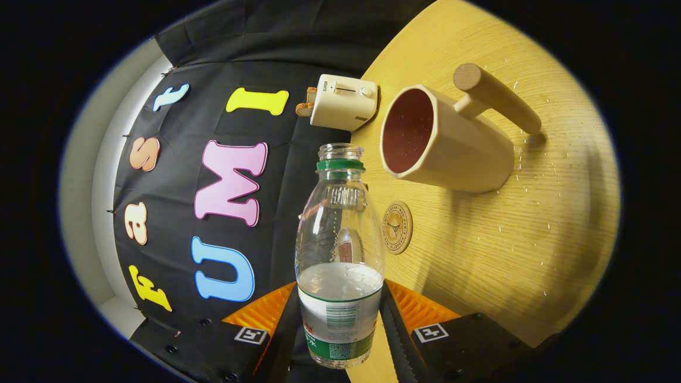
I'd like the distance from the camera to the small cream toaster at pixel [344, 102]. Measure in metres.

0.433 meters

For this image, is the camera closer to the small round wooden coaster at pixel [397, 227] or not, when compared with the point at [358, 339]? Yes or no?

no

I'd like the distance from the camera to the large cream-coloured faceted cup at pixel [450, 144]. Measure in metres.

0.108 meters

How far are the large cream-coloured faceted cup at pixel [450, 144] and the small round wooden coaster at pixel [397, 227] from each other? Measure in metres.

0.238 meters

